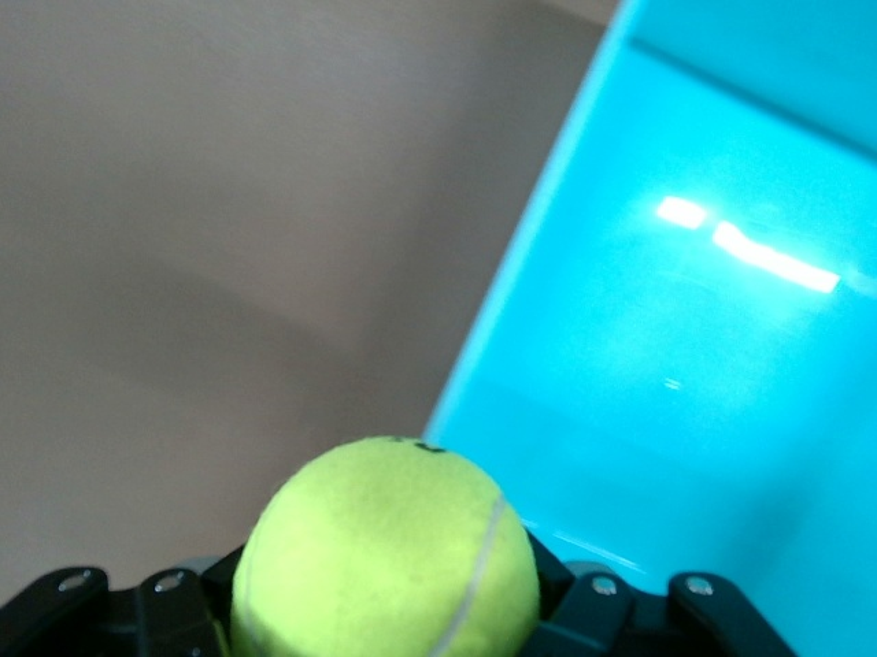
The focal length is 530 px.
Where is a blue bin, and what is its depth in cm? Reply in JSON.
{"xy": [662, 386], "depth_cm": 28.7}
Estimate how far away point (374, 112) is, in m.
0.257
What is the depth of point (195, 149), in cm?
26.2
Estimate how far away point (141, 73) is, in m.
0.255
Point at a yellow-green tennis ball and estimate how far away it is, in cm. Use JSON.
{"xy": [391, 550], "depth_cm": 10.3}
